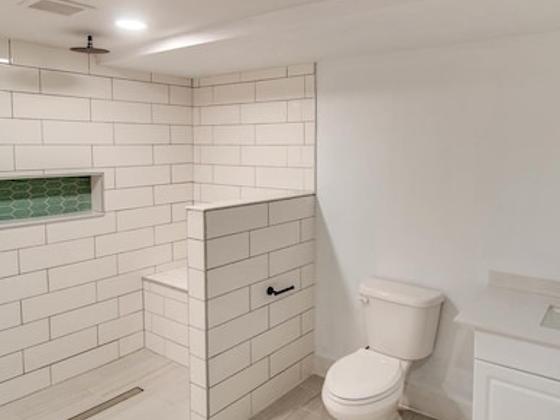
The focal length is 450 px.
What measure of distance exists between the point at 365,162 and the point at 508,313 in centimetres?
119

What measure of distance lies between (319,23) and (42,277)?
2264mm

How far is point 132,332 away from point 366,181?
2058 mm

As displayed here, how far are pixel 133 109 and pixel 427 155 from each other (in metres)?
2.09

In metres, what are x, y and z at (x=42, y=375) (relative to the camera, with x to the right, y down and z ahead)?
(-1.47, 1.03, 2.99)

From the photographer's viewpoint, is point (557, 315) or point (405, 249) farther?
point (405, 249)

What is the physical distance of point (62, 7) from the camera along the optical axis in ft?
6.86

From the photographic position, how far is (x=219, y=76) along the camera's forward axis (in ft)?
11.4

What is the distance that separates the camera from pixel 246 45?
2.43 metres

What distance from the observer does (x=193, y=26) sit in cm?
241

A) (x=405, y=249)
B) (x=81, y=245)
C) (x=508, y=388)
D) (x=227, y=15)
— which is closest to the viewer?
(x=508, y=388)

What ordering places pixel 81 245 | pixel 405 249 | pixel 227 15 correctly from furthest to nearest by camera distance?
pixel 81 245 → pixel 405 249 → pixel 227 15

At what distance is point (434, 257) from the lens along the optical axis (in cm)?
251

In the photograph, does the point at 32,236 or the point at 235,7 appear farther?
the point at 32,236

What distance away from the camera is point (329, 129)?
2883mm

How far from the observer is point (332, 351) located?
3.07 m

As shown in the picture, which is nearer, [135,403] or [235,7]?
[235,7]

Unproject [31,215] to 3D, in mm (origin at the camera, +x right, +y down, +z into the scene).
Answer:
(-1541, 25, 2945)

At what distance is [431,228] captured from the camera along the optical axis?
2.50 metres

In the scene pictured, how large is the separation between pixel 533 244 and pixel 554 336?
60cm

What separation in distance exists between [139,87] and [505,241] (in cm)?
264

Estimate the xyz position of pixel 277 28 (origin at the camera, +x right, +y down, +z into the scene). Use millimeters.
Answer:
(-10, -861, 2108)

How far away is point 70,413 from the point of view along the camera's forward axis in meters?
2.76
